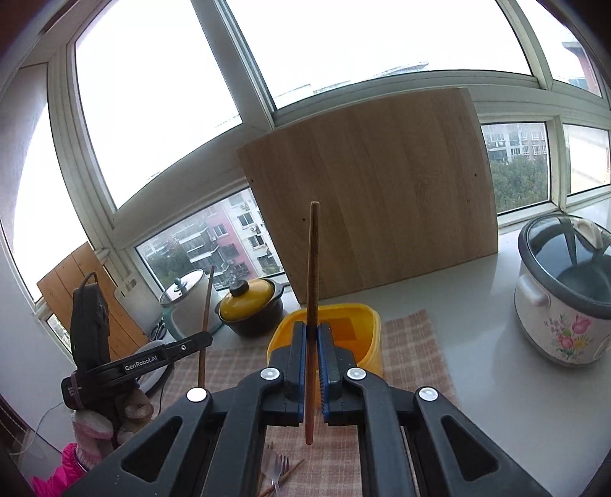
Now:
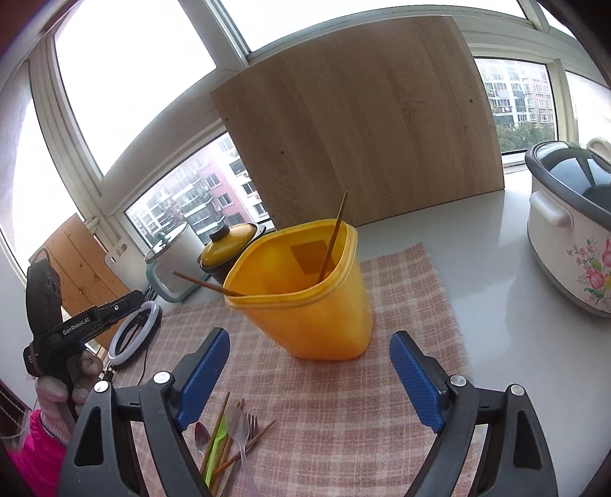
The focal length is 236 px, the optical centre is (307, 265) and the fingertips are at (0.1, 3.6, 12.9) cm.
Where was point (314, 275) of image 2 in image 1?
[339, 342]
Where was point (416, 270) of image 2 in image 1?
[418, 334]
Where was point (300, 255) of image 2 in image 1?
[328, 327]
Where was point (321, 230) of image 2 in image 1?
[347, 310]
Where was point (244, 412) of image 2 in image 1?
[275, 453]
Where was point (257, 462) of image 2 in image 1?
[289, 493]
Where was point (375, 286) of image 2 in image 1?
[384, 348]
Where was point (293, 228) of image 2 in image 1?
[323, 306]
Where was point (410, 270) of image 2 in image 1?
[414, 334]
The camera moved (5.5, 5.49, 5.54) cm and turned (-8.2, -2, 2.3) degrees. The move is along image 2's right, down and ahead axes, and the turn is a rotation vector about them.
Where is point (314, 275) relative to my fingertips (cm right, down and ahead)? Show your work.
Same point in image 1: (339, 342)
Lens distortion: small
Without the rotation = (339, 342) rotated by (8.2, 2, -2.3) degrees = (348, 305)
Disparity in x = 348 - 314 = 34 px
Pixels from centre = 348 - 307 = 41 px
Depth = (focal length * move right - pixels from centre * move ahead) / disparity = (236 * 5.5 - 41 * 5.54) / 34 = (1298 - 227.14) / 34 = 1070.86 / 34 = 31.5 cm
Right of the camera = (x - centre x) * depth / focal length = (314 - 307) * 31.5 / 236 = 0.9 cm
Down from the camera = (y - centre y) * depth / focal length = (275 - 265) * 31.5 / 236 = 1.3 cm
Offset = (right, down, depth) - fingertips = (0.9, 1.3, 31.5) - (0.1, 3.6, 12.9) = (0.8, -2.3, 18.6) cm
Would closing now pinch that exact spot? no
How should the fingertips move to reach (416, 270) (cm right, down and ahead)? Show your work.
Same point in image 1: (418, 334)
Lens distortion: too large to triangulate
Depth by eye ~ 33.0 cm
Right of the camera ~ 16.4 cm
Down from the camera ~ 0.7 cm
Offset = (right, down, depth) - fingertips = (16.4, 0.7, 33.0) - (0.1, 3.6, 12.9) = (16.3, -2.9, 20.1) cm
Would closing now pinch that exact spot? no
